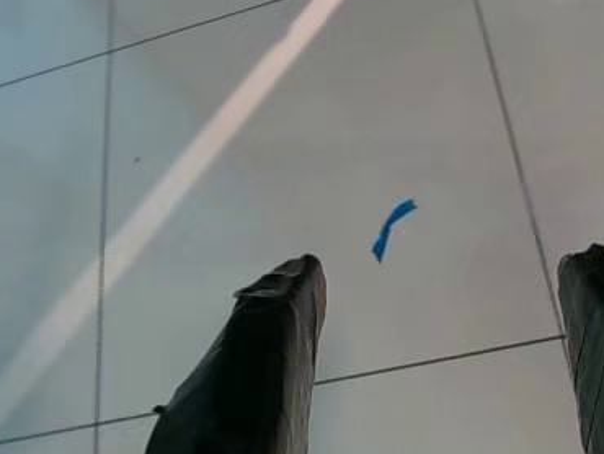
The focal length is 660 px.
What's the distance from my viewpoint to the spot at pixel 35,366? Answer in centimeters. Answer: 85.1 centimeters
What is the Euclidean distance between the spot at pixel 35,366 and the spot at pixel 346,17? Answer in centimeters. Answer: 58.5 centimeters
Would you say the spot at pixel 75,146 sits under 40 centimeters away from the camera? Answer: nope
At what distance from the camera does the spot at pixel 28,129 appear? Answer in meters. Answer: 0.979 meters
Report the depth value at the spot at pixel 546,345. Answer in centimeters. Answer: 63.4 centimeters
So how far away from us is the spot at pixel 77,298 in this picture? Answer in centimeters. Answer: 86.1 centimeters
